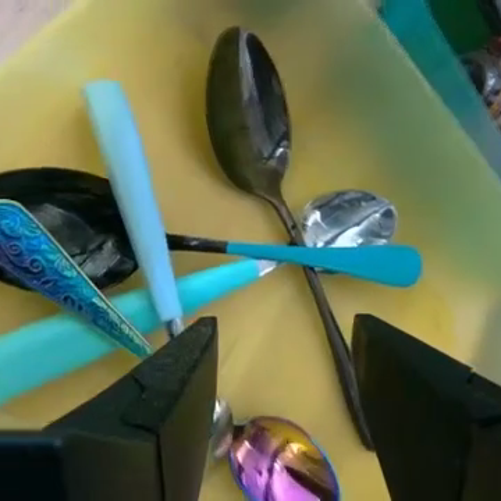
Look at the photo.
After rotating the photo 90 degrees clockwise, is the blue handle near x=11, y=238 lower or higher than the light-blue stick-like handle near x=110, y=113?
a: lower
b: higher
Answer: b
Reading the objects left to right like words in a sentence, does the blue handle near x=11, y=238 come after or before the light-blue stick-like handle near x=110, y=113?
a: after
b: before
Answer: b
